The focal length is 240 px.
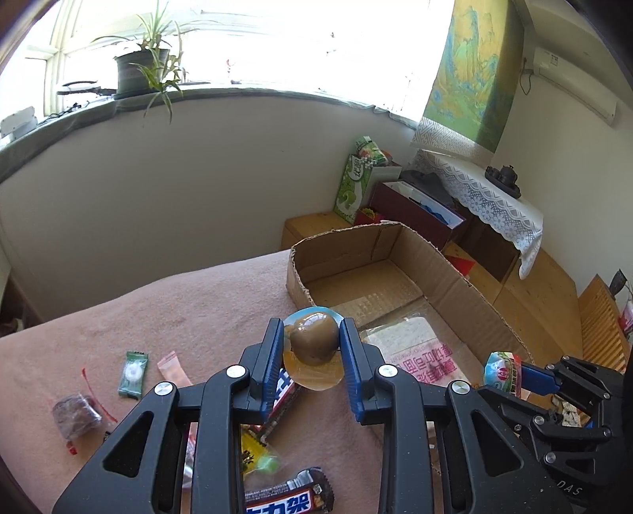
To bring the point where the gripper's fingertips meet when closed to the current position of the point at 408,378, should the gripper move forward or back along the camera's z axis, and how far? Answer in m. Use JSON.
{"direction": "back", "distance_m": 0.058}

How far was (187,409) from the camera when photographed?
6.1 cm

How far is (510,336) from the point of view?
18.8cm

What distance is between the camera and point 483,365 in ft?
0.710

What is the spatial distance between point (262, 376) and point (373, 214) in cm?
80.4

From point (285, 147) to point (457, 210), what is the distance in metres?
0.821

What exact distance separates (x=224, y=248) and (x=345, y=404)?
0.673m

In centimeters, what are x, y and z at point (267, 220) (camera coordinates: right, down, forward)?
(-15.0, -14.2, 79.5)

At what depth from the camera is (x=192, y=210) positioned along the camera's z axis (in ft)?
1.977

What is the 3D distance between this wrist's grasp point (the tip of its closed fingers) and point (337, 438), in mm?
115

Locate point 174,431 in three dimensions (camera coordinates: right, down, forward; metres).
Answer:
(-0.042, 0.052, 0.052)

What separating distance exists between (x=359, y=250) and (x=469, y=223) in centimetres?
122.1

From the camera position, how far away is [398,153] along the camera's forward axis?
941 mm

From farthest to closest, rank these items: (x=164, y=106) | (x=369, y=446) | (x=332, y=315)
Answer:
1. (x=164, y=106)
2. (x=369, y=446)
3. (x=332, y=315)

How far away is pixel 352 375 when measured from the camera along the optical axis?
0.266ft

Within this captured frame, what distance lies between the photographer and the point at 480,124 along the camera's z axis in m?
1.132

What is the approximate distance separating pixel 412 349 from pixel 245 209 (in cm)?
64.6

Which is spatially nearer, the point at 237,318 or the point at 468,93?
the point at 237,318

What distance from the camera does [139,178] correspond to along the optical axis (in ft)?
1.463

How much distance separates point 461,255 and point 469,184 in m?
0.318

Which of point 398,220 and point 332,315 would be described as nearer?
point 332,315

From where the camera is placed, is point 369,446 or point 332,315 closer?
point 332,315

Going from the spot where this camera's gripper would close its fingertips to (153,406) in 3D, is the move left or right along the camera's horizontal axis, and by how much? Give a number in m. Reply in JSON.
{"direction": "left", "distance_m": 0.049}

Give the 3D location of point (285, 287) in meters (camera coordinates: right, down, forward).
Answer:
(-0.030, 0.028, 0.275)

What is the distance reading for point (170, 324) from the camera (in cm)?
20.8

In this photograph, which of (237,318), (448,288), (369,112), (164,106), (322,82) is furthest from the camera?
(322,82)

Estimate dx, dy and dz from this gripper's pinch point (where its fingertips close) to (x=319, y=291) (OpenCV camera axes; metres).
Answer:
(0.008, -0.003, 0.144)
